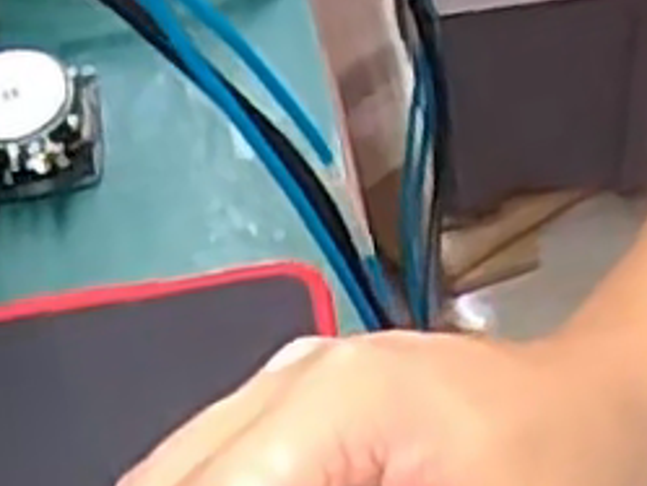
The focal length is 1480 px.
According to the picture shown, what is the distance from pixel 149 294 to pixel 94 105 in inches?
3.26

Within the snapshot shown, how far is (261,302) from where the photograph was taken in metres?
0.521

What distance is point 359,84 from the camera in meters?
1.454

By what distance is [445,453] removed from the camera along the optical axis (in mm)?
317

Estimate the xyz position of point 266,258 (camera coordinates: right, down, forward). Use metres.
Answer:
(-0.020, 0.006, 0.536)

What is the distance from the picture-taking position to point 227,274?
0.526 metres

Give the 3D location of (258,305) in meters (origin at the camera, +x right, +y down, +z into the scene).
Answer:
(-0.022, 0.022, 0.521)

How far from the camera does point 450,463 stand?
0.316 meters

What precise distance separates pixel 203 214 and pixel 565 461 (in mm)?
242

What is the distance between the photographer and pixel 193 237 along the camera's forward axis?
21.23 inches

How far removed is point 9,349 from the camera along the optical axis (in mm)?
519

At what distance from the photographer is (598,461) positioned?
332 millimetres

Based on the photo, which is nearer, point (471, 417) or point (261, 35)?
point (471, 417)

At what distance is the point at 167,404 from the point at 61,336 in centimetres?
4.4

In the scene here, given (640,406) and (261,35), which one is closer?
(640,406)

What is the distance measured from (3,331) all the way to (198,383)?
0.227 ft

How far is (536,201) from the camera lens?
1302mm

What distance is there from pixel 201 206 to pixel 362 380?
23.4 cm

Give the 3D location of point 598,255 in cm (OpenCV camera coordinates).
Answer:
(24.6, 1.2, 131.4)
